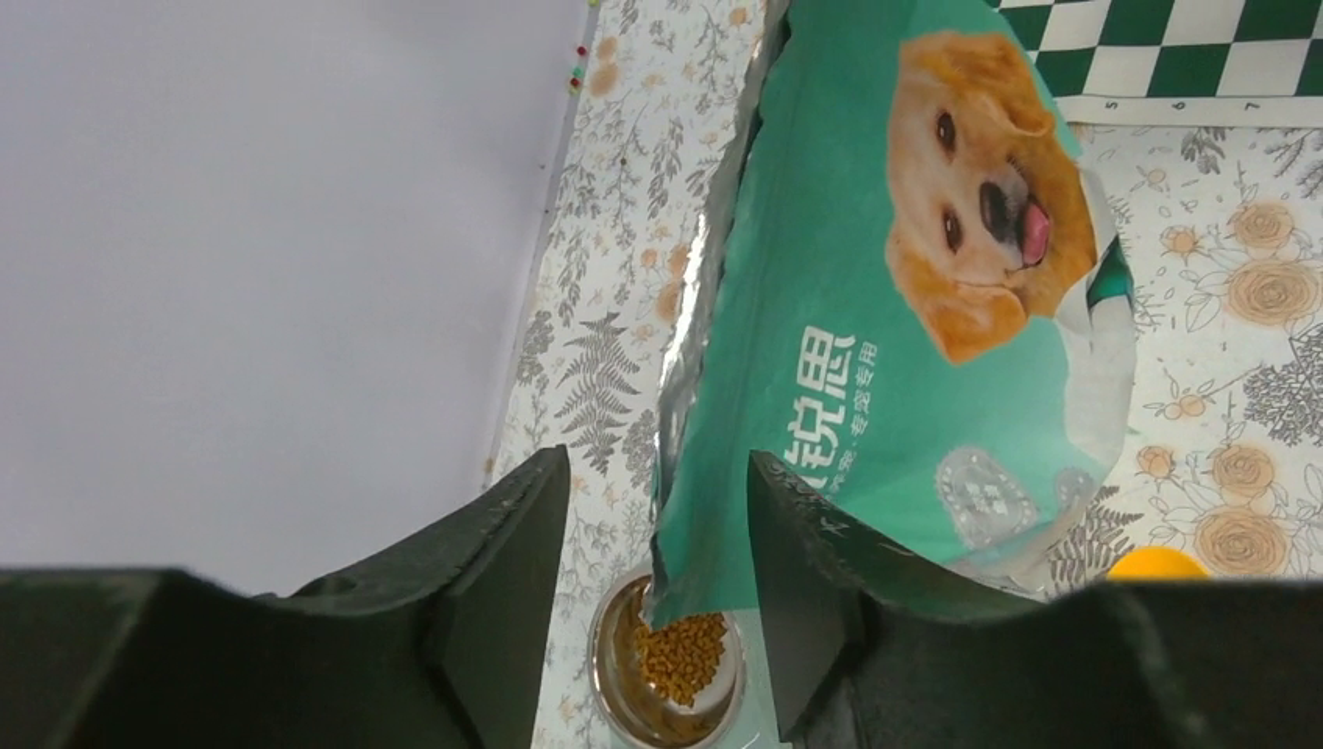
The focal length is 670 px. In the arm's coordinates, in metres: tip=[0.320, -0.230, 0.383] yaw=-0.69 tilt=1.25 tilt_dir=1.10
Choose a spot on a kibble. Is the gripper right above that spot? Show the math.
Kibble: at (682, 651)
Where the gripper would land: (654, 466)
Error right in the image ≈ -0.205 m (as if seen from straight overhead; perspective puts the point's pixel right of the landing spot)
Error up in the image ≈ -0.068 m
Image right, in the arm's axes = (cos(yaw), sin(yaw)) = (cos(-0.69), sin(-0.69)) = (0.771, -0.637)
Image up, in the arm's axes = (-sin(yaw), cos(yaw)) = (0.637, 0.771)
Move = error right × image right + error up × image up = -0.205 × (0.771, -0.637) + (-0.068) × (0.637, 0.771) = (-0.201, 0.078) m
Goal = tip + move = (0.320, -0.230) + (-0.201, 0.078) = (0.119, -0.152) m
Distance to move = √((-0.201)² + 0.078²) = 0.216 m
Lined up (within 0.02 m)? 0.216 ≥ 0.02, so no
